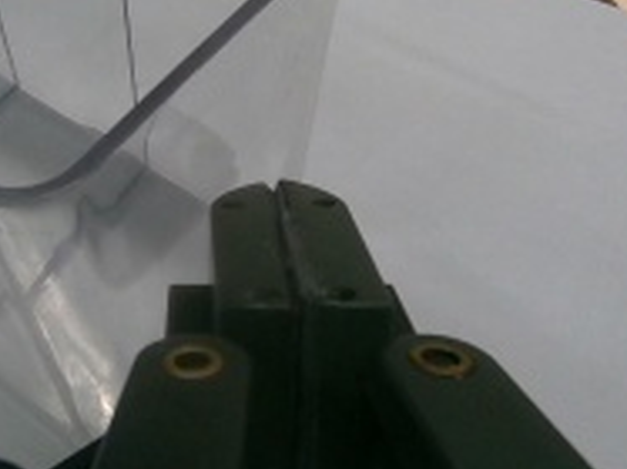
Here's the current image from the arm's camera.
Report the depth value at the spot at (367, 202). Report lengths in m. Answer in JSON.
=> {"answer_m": 0.173}
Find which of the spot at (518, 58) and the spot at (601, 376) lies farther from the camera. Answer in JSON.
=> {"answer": "spot at (518, 58)"}
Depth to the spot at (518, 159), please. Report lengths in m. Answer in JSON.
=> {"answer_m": 0.185}
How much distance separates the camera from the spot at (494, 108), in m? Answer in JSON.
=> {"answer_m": 0.193}
